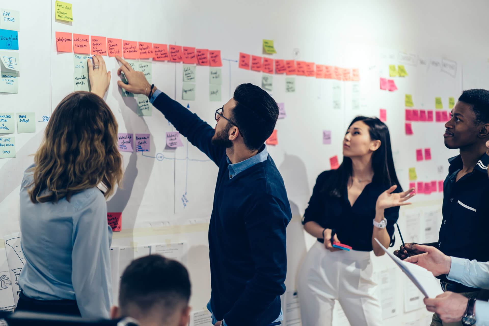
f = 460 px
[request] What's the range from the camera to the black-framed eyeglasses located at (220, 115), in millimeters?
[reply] About 1717 mm
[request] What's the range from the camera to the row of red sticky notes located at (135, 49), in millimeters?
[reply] About 1884 mm
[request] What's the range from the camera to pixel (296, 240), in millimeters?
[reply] About 2321 mm
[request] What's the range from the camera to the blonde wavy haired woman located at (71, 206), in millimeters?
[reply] About 1399 mm
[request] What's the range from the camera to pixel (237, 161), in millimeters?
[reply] About 1710 mm
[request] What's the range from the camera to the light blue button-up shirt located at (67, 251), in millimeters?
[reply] About 1419 mm
